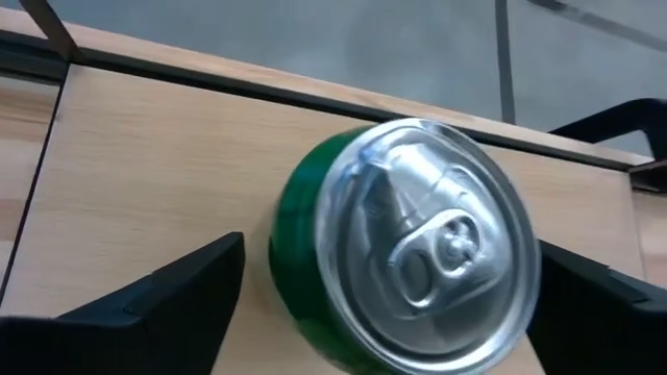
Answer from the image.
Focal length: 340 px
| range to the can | 8cm. |
